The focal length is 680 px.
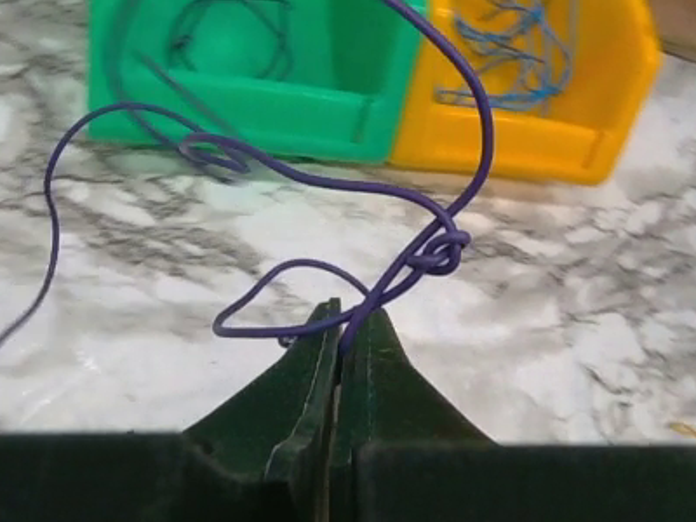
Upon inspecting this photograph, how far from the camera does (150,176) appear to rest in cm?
28.2

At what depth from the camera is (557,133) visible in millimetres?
311

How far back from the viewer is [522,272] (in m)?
0.333

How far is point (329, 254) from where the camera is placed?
0.982ft

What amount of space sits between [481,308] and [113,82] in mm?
185

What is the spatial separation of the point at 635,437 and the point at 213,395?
20.4cm

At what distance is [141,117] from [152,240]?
4.9 centimetres

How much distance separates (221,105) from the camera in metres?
0.257

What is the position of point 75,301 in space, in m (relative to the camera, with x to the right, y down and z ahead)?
(-0.100, 0.015, 0.257)

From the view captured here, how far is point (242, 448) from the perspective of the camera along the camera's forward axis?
7.5 cm

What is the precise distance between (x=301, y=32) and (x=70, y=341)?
0.177 metres

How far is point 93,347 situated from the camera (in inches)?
9.99

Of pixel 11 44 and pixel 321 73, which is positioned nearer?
pixel 11 44

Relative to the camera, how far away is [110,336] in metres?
0.257

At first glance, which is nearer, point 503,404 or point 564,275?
point 503,404

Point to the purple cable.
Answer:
(441, 247)

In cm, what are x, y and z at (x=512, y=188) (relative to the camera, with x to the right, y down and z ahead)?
(8.5, -3.7, 34.8)

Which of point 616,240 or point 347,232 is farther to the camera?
point 616,240
